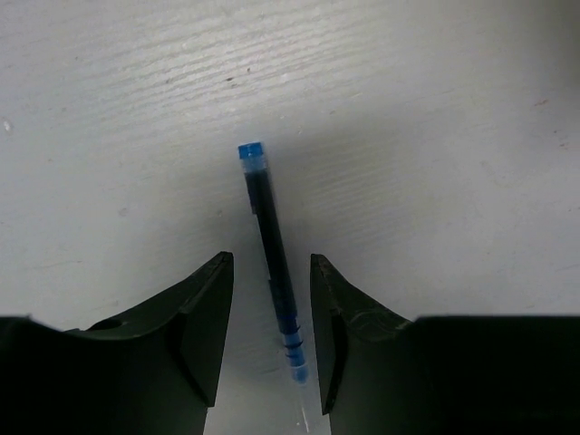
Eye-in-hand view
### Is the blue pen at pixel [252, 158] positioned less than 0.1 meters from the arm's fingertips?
Yes

